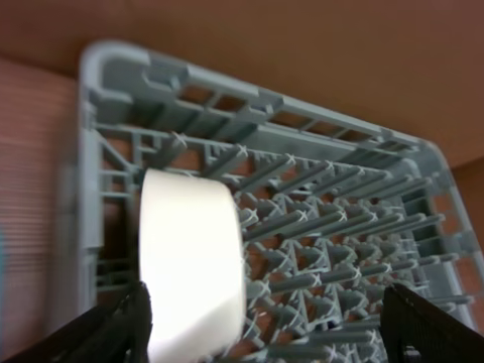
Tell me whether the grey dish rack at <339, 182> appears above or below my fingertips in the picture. above
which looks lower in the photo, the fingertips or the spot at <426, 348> the spot at <426, 348>
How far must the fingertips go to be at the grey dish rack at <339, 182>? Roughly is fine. 32 cm
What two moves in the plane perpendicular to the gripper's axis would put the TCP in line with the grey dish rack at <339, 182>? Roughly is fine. 9 cm right, 10 cm down
